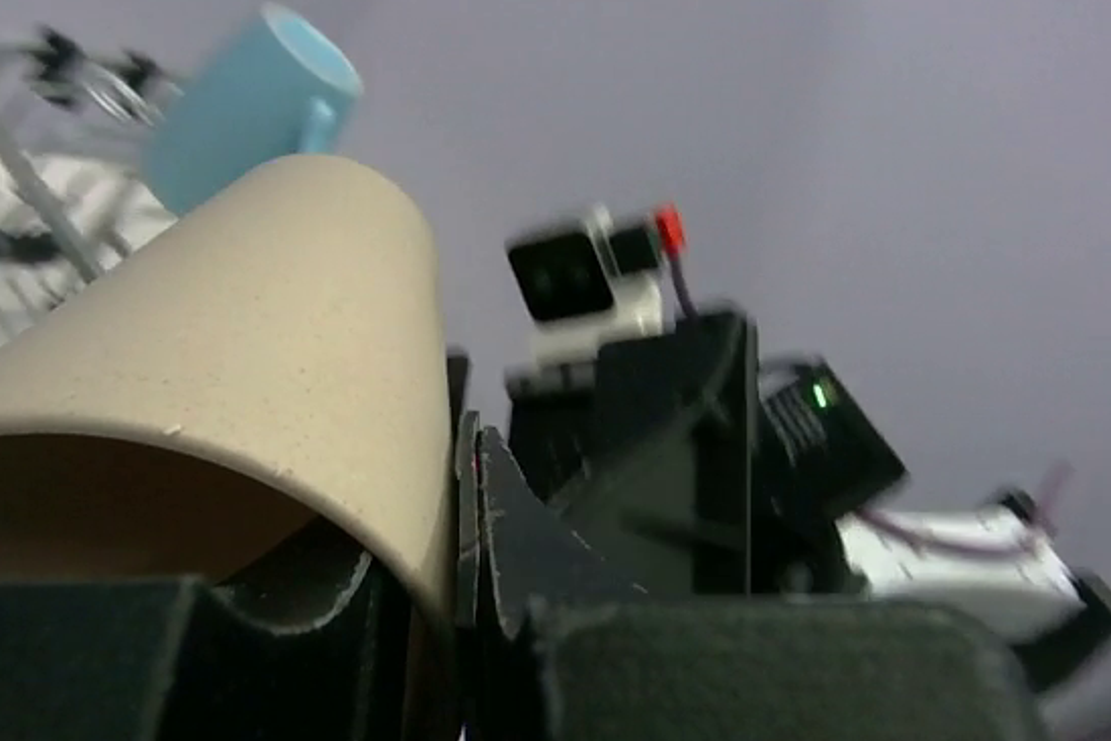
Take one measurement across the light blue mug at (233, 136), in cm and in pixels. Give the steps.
Actual span ≈ 11.8 cm
Edge pixels: (163, 202), (334, 44)
Apparent span = √((334 - 163)² + (202 - 44)²) = 233 px
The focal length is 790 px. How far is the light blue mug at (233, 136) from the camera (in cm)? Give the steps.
Distance from the camera = focal length · actual span / apparent span = 790 · 11.8 / 233 = 40.0 cm
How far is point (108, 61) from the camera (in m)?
0.448
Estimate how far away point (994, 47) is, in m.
0.703
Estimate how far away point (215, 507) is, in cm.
14.9
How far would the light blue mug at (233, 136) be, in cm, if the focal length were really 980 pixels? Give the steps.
Distance from the camera = focal length · actual span / apparent span = 980 · 11.8 / 233 = 49.6 cm
